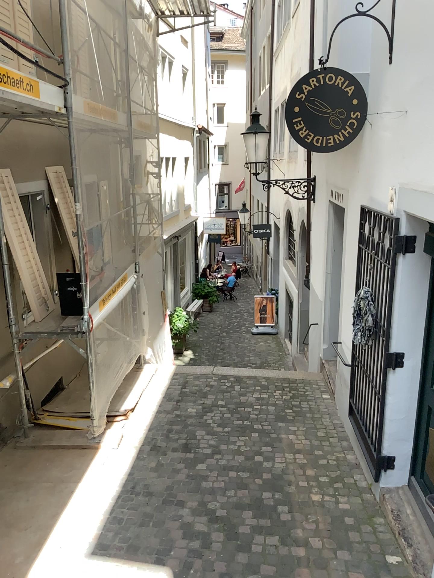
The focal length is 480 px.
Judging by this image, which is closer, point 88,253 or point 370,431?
point 370,431

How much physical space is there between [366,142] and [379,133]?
0.32 m

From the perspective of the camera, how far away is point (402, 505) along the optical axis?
3.57 metres

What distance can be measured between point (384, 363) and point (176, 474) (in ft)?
6.67

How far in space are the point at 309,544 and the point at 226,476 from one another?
1.07m

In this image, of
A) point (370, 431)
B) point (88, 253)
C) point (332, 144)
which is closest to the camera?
point (332, 144)

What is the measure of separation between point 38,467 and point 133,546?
1.46 metres

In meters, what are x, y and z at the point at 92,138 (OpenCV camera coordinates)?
(-1.19, -1.43, 4.60)

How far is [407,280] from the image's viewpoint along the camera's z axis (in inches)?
131

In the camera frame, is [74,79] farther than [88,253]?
No

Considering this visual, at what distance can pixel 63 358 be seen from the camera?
4883mm

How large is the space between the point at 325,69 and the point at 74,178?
2.43 meters

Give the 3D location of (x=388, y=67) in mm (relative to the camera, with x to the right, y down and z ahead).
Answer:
(1201, -1545, 3396)

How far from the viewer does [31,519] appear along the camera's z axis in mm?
3504

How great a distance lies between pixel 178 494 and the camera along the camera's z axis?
12.8 ft

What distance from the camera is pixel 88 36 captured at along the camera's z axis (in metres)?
4.45

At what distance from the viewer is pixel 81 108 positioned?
4383 mm

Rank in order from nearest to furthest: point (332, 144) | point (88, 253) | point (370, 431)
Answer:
1. point (332, 144)
2. point (370, 431)
3. point (88, 253)

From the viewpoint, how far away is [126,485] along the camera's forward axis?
4023mm

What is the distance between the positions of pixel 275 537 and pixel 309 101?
10.3ft

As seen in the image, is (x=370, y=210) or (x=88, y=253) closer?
(x=370, y=210)

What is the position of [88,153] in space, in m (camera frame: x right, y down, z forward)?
(-1.22, -1.26, 4.55)

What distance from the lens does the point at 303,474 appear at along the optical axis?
4.24 meters
